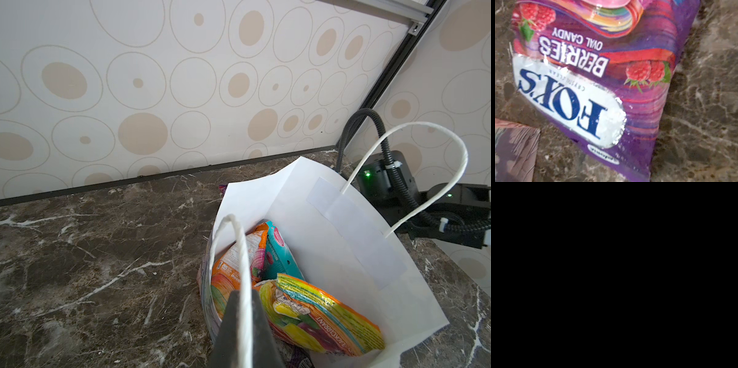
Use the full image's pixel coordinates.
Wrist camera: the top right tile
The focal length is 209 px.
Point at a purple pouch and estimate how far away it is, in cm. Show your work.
Pixel: (600, 52)
Edges: (517, 1), (679, 58)
Size in the image = √((679 - 517)² + (58 - 1)²) = 172 px
Physical size ≈ 10.7 cm
Depth = focal length · physical size / size in the image = 209 · 10.7 / 172 = 13.0 cm
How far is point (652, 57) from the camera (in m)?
0.110
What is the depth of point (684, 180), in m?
0.128
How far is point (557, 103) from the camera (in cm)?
13.4
